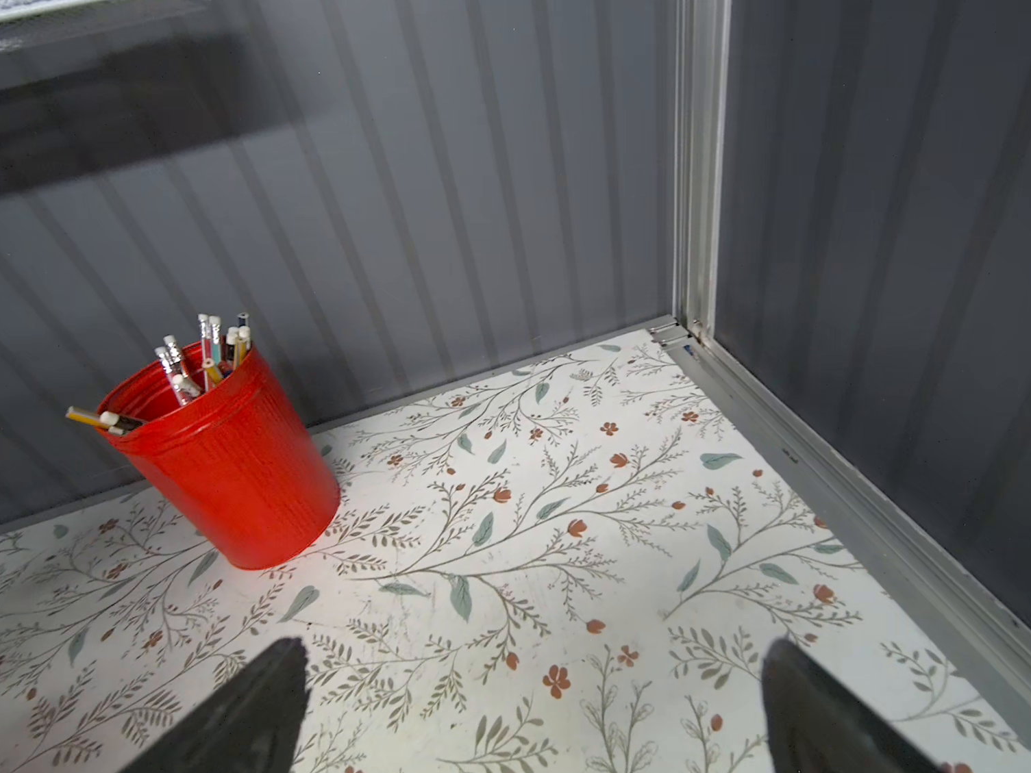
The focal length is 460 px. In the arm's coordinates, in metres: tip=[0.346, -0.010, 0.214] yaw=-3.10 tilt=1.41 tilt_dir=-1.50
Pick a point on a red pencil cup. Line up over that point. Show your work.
Red pencil cup: pixel (226, 452)
Going straight down, the gripper lands: below the picture
Offset right in the picture ≈ -0.234 m
Offset up in the picture ≈ 0.202 m
Picture right, in the arm's axes = (cos(yaw), sin(yaw)) = (cos(-3.10), sin(-3.10)) = (-0.999, -0.042)
Picture up, in the arm's axes = (-sin(yaw), cos(yaw)) = (0.042, -0.999)
Move = offset right × picture right + offset up × picture up = -0.234 × (-0.999, -0.042) + 0.202 × (0.042, -0.999) = (0.242, -0.192) m
New position = tip + move = (0.346, -0.010) + (0.242, -0.192) = (0.588, -0.202) m
Distance to move = √(0.242² + (-0.192)²) = 0.309 m
Lined up already (within 0.02 m)? 0.309 ≥ 0.02, so no
